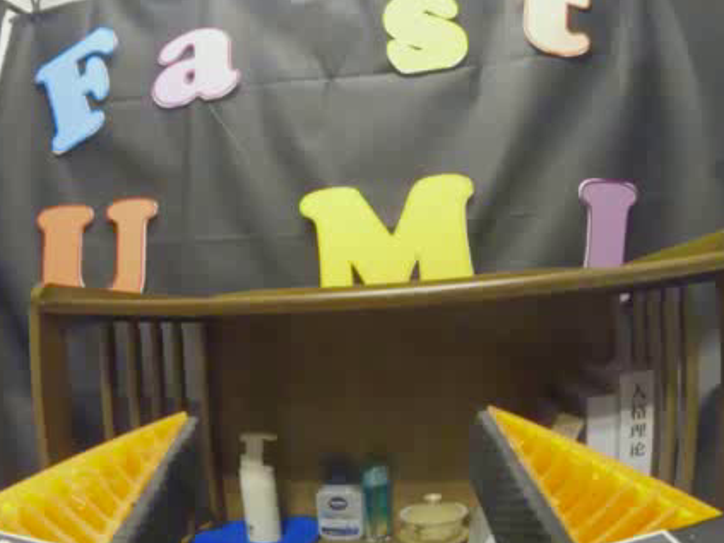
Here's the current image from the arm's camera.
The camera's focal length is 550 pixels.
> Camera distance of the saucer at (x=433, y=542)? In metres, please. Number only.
0.579
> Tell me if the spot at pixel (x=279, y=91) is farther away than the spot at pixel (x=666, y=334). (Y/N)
Y
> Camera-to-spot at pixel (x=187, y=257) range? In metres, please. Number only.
1.122
